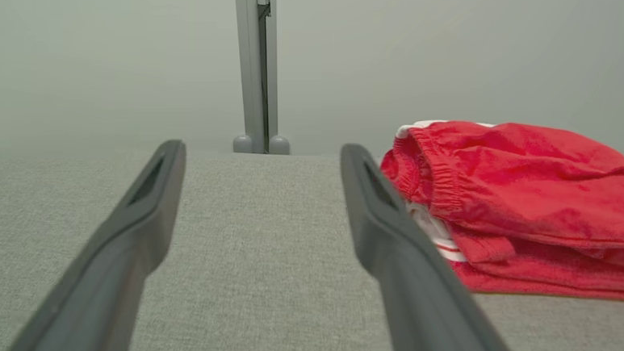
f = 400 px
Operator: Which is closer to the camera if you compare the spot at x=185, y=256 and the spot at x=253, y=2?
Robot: spot at x=185, y=256
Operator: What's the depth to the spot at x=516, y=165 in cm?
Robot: 32.9
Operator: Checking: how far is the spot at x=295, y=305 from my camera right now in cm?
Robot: 27.1
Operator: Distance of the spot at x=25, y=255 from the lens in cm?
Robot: 29.1
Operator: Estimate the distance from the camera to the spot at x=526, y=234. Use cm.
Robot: 28.5
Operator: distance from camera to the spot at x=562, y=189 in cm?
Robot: 32.0
